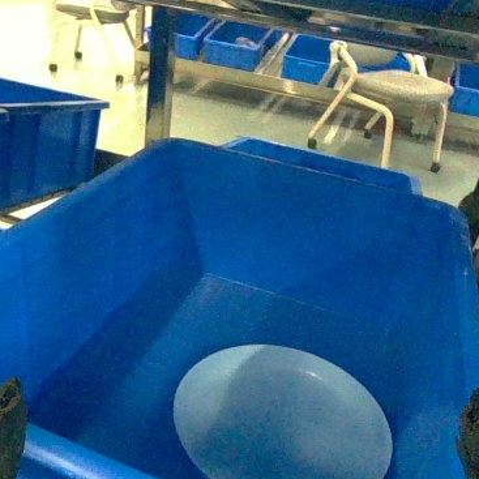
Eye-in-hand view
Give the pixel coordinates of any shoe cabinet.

I can't spot any shoe cabinet.

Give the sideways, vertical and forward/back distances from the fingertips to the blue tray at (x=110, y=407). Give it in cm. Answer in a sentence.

In the end effector's own frame, reaching the blue tray at (x=110, y=407) takes a move of 8.8 centimetres left, 25.8 centimetres down and 26.6 centimetres forward.

